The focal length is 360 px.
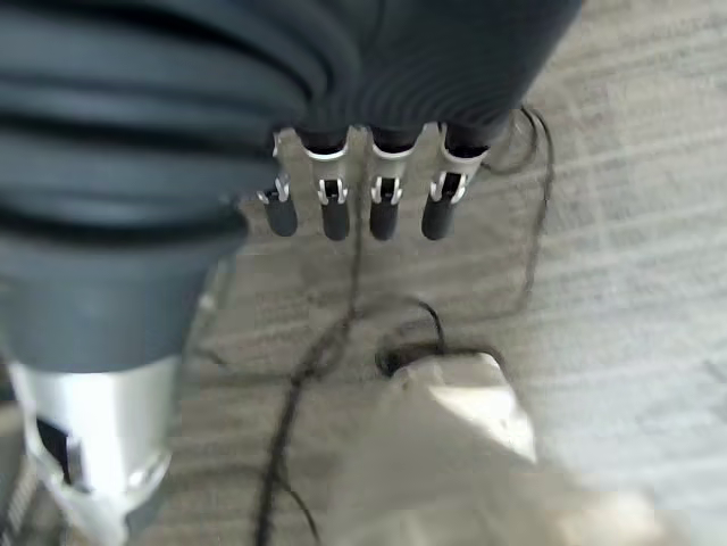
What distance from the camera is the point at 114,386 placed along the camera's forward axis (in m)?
0.062

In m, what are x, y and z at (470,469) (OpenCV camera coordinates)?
(0.071, 0.102, 0.205)

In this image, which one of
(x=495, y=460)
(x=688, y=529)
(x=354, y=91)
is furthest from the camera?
(x=688, y=529)

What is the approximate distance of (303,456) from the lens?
1.991 ft

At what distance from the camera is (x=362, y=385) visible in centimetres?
59.9

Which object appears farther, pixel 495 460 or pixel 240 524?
pixel 240 524

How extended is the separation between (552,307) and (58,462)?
2.039 ft

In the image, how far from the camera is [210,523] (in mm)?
630

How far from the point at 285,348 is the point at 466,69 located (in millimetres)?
581

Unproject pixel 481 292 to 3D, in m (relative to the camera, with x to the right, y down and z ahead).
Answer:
(0.217, 0.004, 0.577)

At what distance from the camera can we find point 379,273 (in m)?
0.602

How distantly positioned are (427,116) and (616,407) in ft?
2.105

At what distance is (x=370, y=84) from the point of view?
0.234 feet

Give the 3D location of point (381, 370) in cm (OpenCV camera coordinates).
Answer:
(5.8, 13.2, 59.5)

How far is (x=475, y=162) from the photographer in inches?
5.27

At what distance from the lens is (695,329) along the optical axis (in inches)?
20.91

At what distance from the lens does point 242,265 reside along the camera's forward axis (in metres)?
0.635

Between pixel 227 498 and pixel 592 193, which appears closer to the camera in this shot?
pixel 592 193

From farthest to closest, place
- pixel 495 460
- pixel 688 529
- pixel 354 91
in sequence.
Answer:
pixel 688 529 → pixel 495 460 → pixel 354 91

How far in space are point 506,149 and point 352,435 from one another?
0.528 metres

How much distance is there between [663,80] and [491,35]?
0.716m

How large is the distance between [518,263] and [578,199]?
5.20 inches

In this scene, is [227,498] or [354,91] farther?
[227,498]
